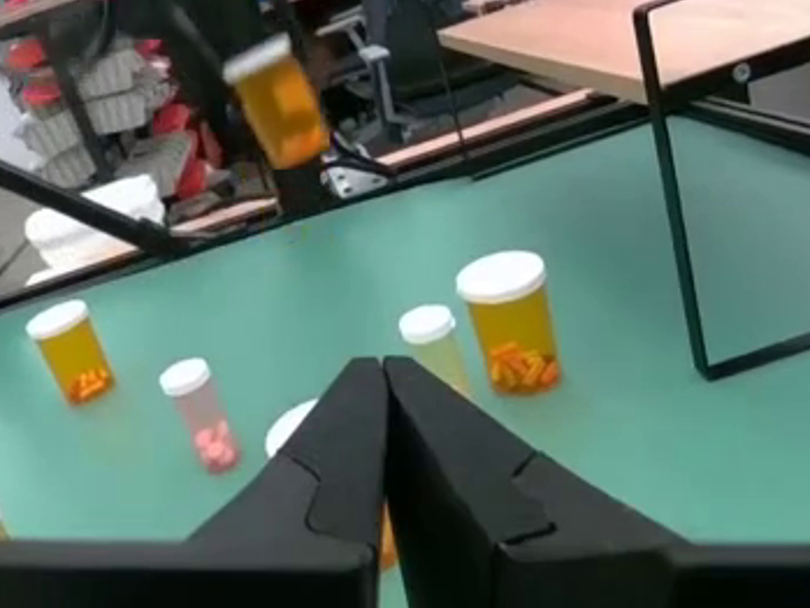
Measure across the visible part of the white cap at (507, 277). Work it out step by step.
Actual span: about 4.5 cm
Edge pixels: (458, 277), (544, 277)
Span in pixels = 544 - 458 = 86 px
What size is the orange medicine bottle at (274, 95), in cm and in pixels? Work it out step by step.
Actual span: about 7.6 cm
Edge pixels: (251, 48), (306, 158)
Span in pixels = sqrt((306 - 251)^2 + (158 - 48)^2) = 123 px
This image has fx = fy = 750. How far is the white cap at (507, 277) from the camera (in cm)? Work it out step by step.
Distance from the camera = focal length * actual span / span in pixels = 750 * 4.5 / 86 = 39.2 cm
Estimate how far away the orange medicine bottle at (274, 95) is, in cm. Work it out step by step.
Distance from the camera = focal length * actual span / span in pixels = 750 * 7.6 / 123 = 46.3 cm
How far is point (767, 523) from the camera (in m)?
0.274
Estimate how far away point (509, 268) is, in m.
0.386
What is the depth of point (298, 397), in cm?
46.2
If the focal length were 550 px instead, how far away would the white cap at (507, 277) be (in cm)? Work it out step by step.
Distance from the camera = focal length * actual span / span in pixels = 550 * 4.5 / 86 = 28.8 cm
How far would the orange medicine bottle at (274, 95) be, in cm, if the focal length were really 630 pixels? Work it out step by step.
Distance from the camera = focal length * actual span / span in pixels = 630 * 7.6 / 123 = 38.9 cm
